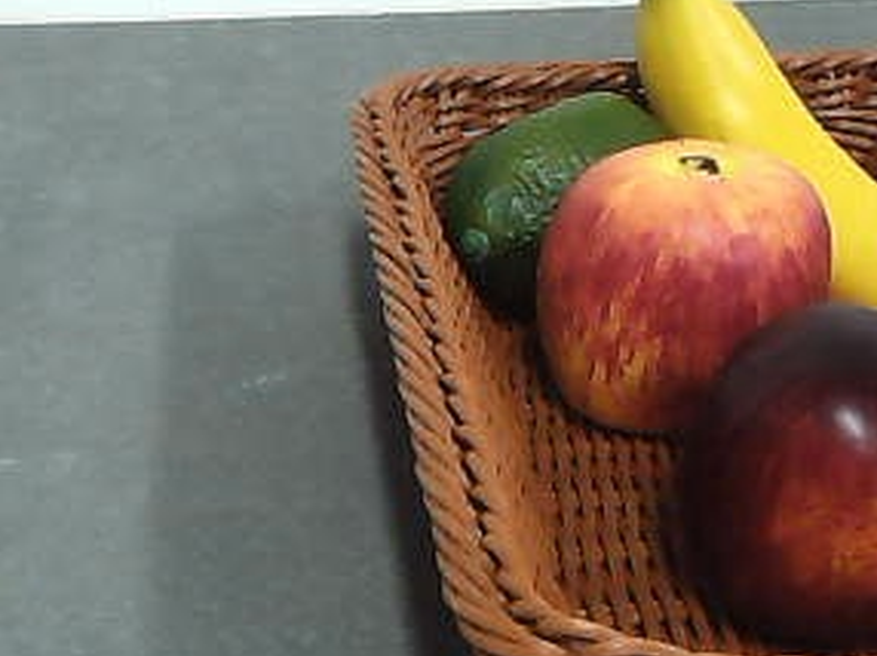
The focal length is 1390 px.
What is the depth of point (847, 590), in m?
0.273
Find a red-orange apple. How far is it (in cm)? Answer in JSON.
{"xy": [682, 243], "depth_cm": 32.3}
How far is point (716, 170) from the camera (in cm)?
33.4
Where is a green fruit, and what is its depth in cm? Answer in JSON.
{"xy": [504, 191], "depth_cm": 38.9}
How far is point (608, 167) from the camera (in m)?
0.348
